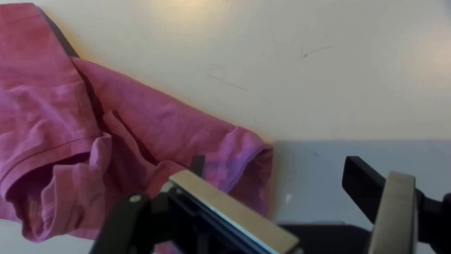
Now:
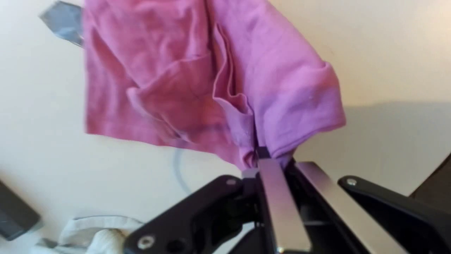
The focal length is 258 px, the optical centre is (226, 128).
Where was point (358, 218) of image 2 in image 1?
on the gripper
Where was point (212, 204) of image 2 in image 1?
on the gripper
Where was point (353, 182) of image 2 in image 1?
on the gripper
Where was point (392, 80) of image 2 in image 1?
[384, 171]
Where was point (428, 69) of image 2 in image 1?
[419, 157]
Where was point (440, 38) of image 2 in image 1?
[421, 126]
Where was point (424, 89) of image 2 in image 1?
[422, 177]
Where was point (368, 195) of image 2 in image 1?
on the gripper
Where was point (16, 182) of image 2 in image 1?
out of view
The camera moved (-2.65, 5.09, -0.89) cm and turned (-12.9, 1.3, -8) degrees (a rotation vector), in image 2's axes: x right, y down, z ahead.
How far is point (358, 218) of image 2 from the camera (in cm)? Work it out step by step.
Same point in image 1: it moves with the camera, so can't triangulate
Depth ≈ 8.8 cm
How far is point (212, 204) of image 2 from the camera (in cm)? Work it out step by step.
Same point in image 1: it moves with the camera, so can't triangulate
Depth ≈ 10.0 cm
